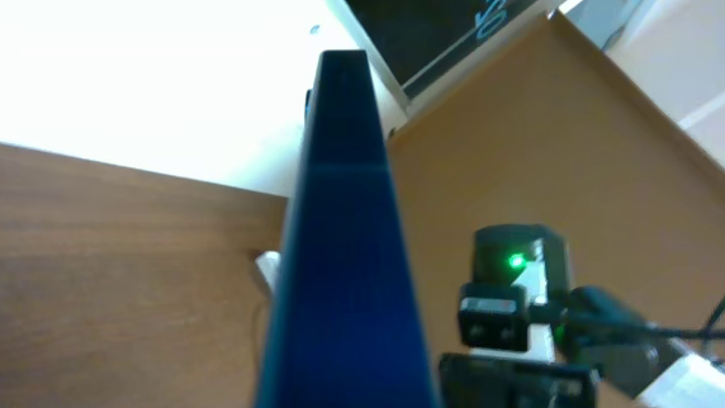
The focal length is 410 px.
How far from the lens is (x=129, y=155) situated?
569mm

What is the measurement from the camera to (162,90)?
1.666ft

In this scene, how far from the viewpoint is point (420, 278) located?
3.480 feet

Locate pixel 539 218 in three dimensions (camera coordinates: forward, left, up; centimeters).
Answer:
(97.6, -41.2, -3.4)

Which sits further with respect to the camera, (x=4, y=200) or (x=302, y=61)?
(x=302, y=61)

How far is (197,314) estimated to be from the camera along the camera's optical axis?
1.689 feet

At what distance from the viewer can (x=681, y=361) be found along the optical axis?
330 mm

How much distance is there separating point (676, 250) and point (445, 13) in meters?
0.691

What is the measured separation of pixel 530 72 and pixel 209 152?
2.563 ft

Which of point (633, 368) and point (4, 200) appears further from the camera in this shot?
point (4, 200)

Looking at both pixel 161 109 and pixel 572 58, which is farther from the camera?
pixel 572 58

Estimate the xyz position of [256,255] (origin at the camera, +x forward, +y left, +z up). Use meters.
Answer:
(0.738, 0.192, -0.093)

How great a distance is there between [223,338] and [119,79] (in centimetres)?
34.1

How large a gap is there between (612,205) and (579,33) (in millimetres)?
415

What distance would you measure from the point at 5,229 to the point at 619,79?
1.124m

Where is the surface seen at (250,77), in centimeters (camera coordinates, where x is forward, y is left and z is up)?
(58.5, 16.2, 18.1)

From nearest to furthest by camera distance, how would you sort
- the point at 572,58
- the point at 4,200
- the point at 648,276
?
the point at 4,200
the point at 648,276
the point at 572,58

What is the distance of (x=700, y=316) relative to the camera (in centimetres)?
86.0

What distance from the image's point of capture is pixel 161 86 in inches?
19.84

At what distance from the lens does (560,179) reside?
3.174 feet

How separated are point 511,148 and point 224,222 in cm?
69.2

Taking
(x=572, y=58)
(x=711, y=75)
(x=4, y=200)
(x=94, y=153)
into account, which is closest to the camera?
(x=4, y=200)

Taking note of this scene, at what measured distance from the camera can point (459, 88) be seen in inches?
42.25
